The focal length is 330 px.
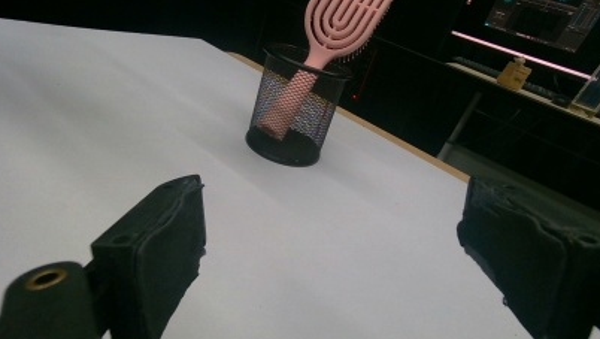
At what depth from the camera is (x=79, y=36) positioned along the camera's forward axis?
1.519ft

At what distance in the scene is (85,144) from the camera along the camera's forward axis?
0.841 feet

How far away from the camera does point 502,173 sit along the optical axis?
1566 millimetres

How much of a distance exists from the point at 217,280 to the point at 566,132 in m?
1.770

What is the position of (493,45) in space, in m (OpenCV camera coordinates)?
(0.868, -0.556, 1.433)

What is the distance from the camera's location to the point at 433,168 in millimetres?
448

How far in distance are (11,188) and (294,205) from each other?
18.7 centimetres

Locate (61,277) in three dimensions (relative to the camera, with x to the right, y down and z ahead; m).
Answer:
(-0.041, 0.019, 0.056)

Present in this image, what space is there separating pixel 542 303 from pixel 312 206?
0.217 meters

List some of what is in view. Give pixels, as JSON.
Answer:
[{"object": "mesh cup", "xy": [294, 106]}]

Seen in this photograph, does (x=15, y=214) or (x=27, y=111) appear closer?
(x=15, y=214)

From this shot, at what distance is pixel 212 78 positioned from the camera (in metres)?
0.487

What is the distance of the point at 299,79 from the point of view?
28.7 cm

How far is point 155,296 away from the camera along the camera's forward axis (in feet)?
0.212

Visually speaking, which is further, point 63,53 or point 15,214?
point 63,53

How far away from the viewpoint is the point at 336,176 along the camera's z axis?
33.8 centimetres

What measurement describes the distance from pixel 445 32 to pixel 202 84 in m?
1.364

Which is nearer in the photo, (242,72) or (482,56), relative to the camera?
(242,72)
